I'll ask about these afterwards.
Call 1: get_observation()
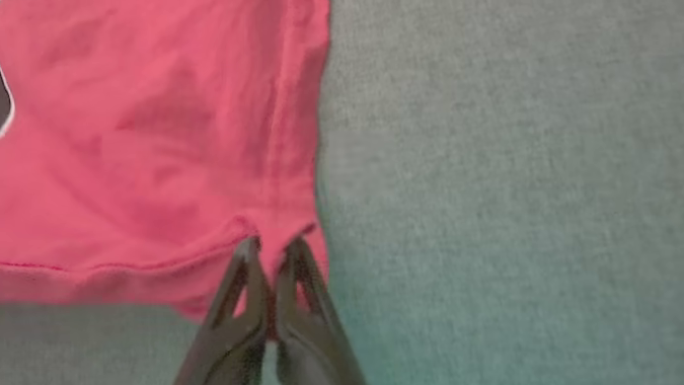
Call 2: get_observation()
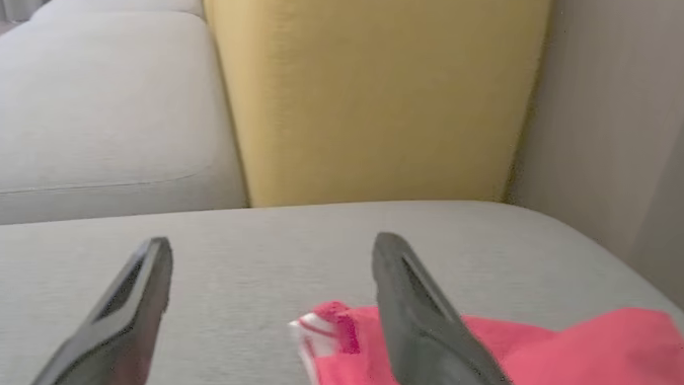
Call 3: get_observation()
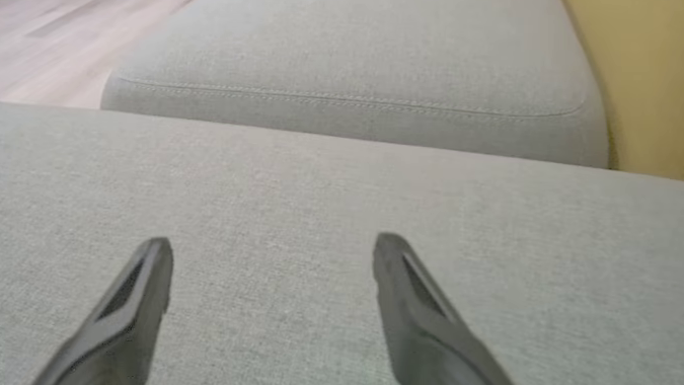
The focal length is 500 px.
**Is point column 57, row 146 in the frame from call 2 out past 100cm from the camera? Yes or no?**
no

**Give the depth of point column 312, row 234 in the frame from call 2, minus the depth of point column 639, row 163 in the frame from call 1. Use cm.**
25.8cm

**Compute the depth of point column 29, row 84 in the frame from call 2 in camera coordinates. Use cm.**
about 73.7cm

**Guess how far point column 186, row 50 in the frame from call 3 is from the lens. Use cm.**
about 56.8cm

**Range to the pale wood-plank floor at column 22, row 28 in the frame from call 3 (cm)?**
about 171.0cm

